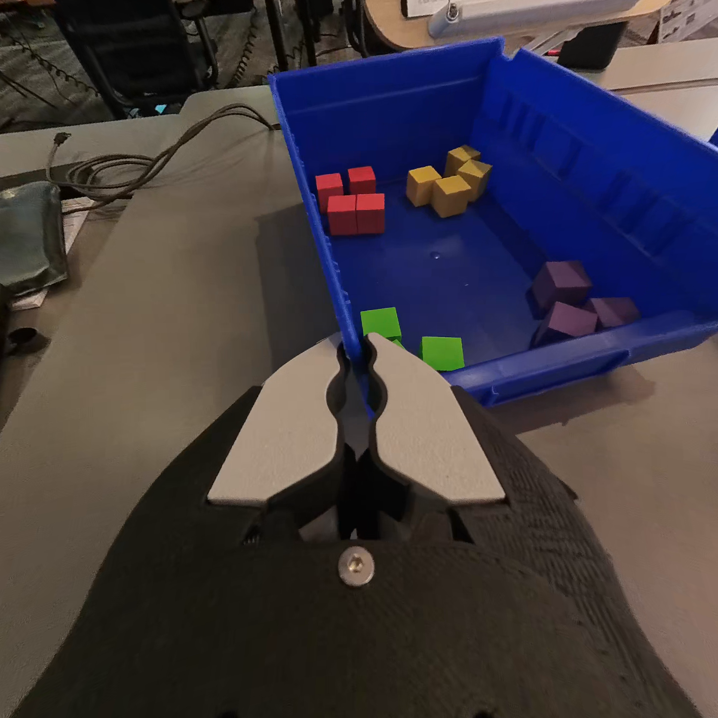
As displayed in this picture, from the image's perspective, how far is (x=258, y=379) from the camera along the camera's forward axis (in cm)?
21.9

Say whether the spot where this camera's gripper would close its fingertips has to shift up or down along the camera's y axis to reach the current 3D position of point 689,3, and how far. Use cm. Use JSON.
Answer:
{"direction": "up", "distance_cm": 197.4}

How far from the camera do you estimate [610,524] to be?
0.16 m

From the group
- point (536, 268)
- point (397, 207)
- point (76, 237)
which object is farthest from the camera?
point (76, 237)

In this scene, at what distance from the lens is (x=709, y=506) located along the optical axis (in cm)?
16.1

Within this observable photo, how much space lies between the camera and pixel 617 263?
21.2 centimetres

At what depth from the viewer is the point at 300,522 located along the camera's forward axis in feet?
0.23

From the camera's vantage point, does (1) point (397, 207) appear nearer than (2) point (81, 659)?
No

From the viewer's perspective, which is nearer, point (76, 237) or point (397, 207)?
point (397, 207)

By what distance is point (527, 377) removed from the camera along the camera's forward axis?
0.484ft

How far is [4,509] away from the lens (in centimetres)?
18.2

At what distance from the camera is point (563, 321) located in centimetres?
19.8

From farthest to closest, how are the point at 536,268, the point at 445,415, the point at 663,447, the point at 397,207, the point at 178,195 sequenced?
the point at 178,195 > the point at 397,207 > the point at 536,268 > the point at 663,447 > the point at 445,415

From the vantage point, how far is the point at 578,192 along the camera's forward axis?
0.23m

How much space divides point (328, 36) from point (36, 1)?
2412 millimetres

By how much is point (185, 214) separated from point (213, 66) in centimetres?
188.9

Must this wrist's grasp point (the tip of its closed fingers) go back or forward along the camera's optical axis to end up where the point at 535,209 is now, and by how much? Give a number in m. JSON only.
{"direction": "forward", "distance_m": 0.121}

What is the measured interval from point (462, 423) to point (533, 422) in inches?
5.46

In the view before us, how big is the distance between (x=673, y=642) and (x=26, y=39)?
628.1 cm

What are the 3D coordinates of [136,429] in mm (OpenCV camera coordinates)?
(-151, 48, 204)

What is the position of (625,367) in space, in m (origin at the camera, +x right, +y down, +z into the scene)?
(0.182, 0.006, 0.206)

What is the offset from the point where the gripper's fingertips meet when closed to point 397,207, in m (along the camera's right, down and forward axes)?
(0.040, -0.148, 0.169)

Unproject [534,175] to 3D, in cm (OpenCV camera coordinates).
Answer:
(15.0, -15.7, 25.8)

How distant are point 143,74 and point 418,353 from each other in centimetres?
215.5

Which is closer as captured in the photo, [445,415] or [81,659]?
[81,659]

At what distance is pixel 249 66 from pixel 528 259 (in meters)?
3.51

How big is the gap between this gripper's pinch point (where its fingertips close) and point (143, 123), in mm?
681
